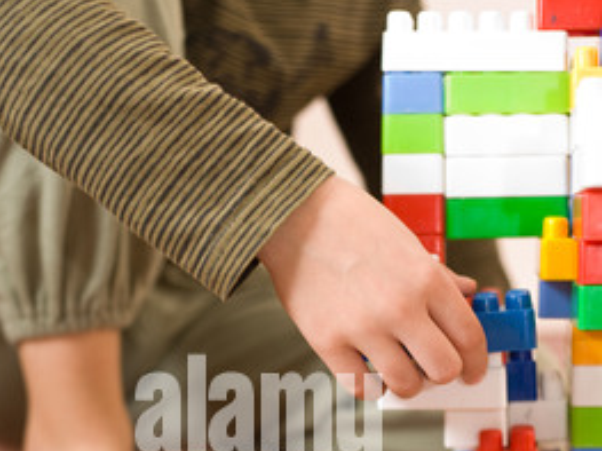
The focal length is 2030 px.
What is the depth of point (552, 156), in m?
0.958
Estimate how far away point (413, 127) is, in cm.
95.4
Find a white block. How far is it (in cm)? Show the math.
Location: (470, 44)
Edge pixels: (383, 40), (566, 46)
Apparent span = sqrt((566 - 383)**2 + (46 - 40)**2) = 183 px
True span ~ 8.6 cm
Depth = focal length * true span / apparent span = 2030 * 8.6 / 183 = 95.4 cm
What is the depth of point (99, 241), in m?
1.122
